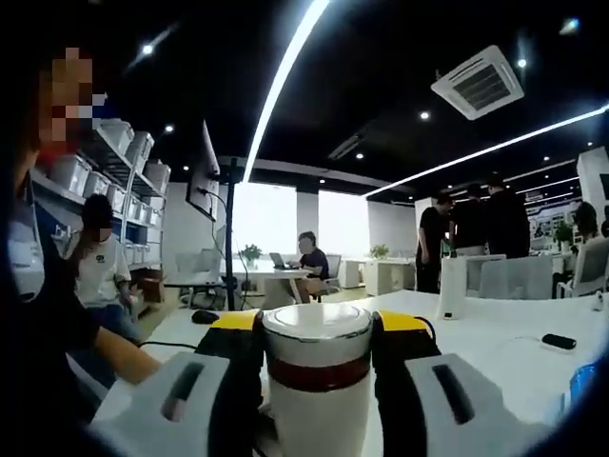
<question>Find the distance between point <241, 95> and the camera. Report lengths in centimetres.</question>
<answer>212.3</answer>
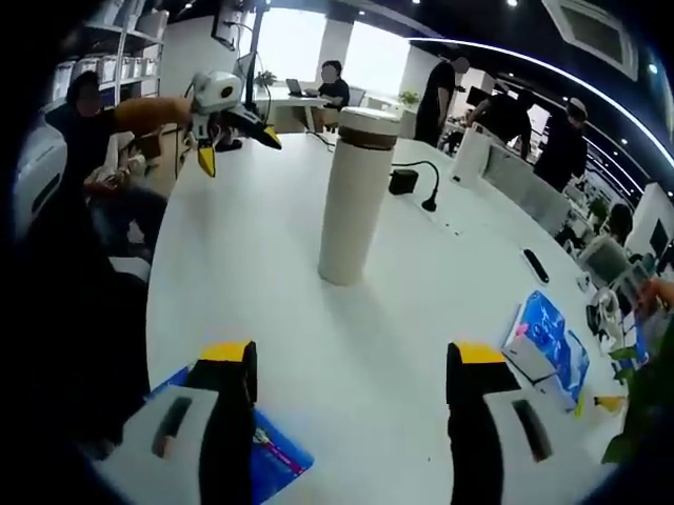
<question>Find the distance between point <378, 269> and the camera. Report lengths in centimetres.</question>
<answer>34.6</answer>
